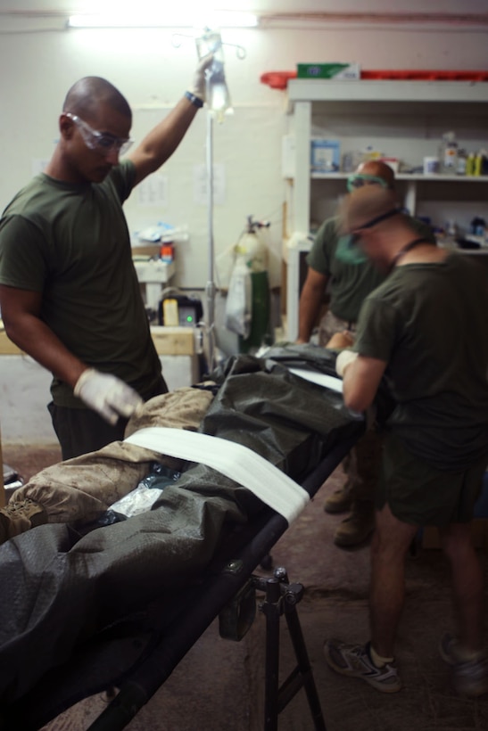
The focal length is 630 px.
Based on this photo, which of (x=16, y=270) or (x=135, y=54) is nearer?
(x=16, y=270)

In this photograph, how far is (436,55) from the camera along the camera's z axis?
4008 millimetres

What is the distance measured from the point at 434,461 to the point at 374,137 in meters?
2.71

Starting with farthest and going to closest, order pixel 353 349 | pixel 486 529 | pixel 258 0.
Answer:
pixel 258 0 → pixel 486 529 → pixel 353 349

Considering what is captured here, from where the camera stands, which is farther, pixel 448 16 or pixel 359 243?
pixel 448 16

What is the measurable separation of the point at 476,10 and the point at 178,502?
4.00 metres

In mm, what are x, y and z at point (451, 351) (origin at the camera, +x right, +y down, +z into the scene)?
(515, -34, 1567)

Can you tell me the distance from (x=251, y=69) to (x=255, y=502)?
352 cm

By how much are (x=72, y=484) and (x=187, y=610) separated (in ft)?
1.18

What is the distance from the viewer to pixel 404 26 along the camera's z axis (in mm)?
3961

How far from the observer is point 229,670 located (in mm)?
1989

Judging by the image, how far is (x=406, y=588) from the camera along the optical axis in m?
2.39

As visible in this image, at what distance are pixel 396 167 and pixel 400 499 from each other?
2.30 metres

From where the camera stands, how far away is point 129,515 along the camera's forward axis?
1.24m

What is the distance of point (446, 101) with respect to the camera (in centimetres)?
326

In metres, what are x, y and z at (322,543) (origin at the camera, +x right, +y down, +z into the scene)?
(0.33, 0.76, 2.69)

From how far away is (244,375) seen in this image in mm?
1623

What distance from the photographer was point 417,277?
5.06 feet

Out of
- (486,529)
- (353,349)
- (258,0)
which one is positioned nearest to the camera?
(353,349)

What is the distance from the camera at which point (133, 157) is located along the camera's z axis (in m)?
2.21

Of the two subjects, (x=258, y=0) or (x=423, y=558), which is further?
(x=258, y=0)

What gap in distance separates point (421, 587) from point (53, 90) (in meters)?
3.65

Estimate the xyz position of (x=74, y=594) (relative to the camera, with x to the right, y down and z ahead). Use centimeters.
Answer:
(-23, 31, 87)
